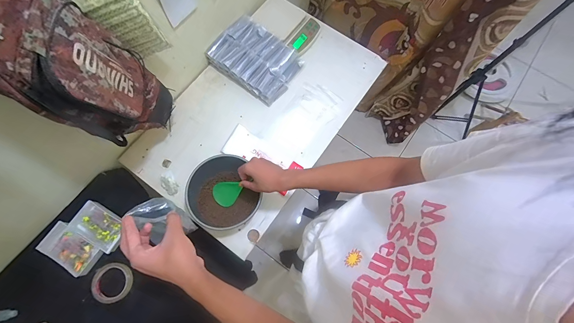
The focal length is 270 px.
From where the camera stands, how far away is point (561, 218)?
0.193 meters

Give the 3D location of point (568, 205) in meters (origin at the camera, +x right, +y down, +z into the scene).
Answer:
(0.205, 0.032, 0.195)

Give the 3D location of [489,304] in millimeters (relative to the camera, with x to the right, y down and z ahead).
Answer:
(153, 108, 201)

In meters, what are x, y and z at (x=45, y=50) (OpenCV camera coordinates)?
(-0.336, -0.155, 0.371)

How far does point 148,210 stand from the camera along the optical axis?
46.4 centimetres

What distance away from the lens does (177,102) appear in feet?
2.880

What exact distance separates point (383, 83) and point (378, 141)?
0.369 m

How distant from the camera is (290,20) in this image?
0.931 m

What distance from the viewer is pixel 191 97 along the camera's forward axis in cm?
88.4

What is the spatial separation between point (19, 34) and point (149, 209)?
297mm

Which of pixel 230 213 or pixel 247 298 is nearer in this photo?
pixel 247 298

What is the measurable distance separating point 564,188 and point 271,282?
1.296 m

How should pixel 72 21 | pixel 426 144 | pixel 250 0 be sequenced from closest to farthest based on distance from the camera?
pixel 72 21 → pixel 250 0 → pixel 426 144

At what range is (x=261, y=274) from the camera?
4.428 ft

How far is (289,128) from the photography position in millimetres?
854

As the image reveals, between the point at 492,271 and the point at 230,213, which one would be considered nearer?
the point at 492,271

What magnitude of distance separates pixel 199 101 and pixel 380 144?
1.097m

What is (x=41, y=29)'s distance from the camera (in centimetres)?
37.2

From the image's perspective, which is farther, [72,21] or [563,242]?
[72,21]

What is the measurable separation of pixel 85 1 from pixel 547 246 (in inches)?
27.23

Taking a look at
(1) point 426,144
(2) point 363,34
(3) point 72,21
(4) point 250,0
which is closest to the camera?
(3) point 72,21

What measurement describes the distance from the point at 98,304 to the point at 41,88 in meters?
0.574

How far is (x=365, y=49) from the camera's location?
93.6 centimetres
